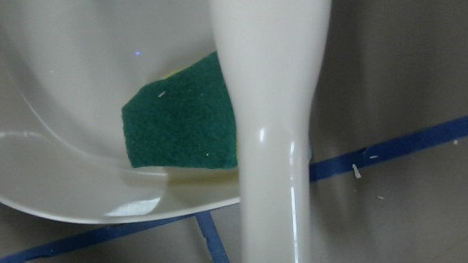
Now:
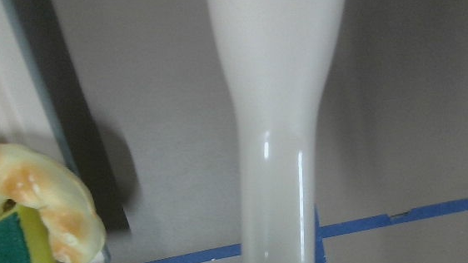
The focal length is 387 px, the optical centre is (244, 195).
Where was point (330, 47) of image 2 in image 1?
moved
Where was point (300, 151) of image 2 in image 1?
moved
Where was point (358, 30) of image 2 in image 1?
out of view
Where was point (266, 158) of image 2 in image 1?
moved
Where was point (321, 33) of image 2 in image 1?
moved
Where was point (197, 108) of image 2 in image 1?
out of view
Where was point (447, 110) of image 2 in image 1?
out of view
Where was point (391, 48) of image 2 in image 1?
out of view
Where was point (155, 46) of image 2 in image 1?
out of view
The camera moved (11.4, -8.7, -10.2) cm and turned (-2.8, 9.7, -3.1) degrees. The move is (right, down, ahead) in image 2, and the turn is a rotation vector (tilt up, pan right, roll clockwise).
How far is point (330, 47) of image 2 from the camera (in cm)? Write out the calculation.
In image 1: it moved, so can't triangulate
Depth by eye ≈ 11.8 cm
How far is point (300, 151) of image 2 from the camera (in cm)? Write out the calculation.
In image 1: it moved, so can't triangulate
Depth by eye ≈ 12.1 cm
